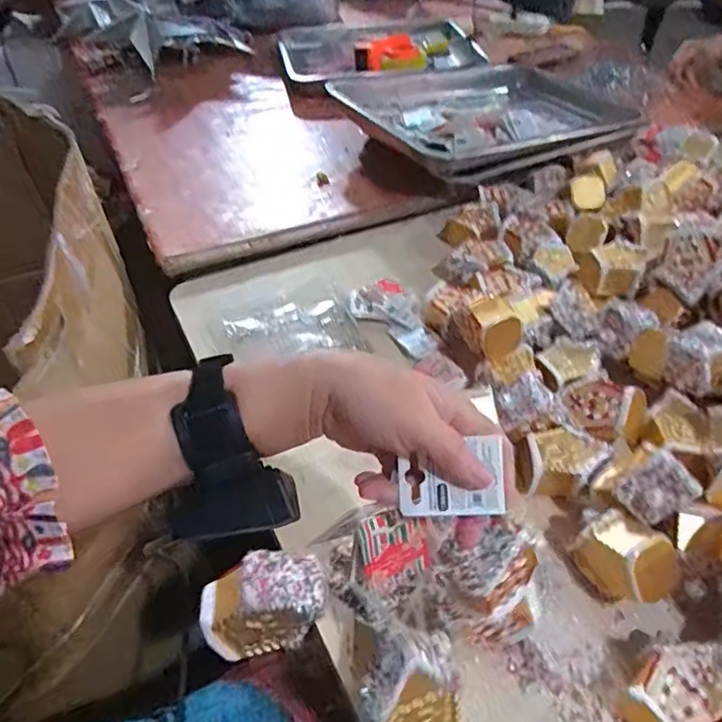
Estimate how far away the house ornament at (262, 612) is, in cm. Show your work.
Edge pixels: (200, 605), (325, 605)
True size ≈ 8.9 cm
Apparent size = 325 - 200 = 125 px
Focal length ≈ 580 px
Distance = focal length * true size / apparent size = 580 * 8.9 / 125 = 41.3 cm
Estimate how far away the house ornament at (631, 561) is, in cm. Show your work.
Edge pixels: (590, 522), (666, 597)
True size ≈ 9.0 cm
Apparent size = sqrt((666 - 590)^2 + (597 - 522)^2) = 107 px
Distance = focal length * true size / apparent size = 580 * 9.0 / 107 = 48.8 cm
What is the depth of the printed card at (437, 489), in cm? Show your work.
Edge pixels: (396, 476), (503, 476)
True size ≈ 6.2 cm
Apparent size = 503 - 396 = 107 px
Distance = focal length * true size / apparent size = 580 * 6.2 / 107 = 33.6 cm
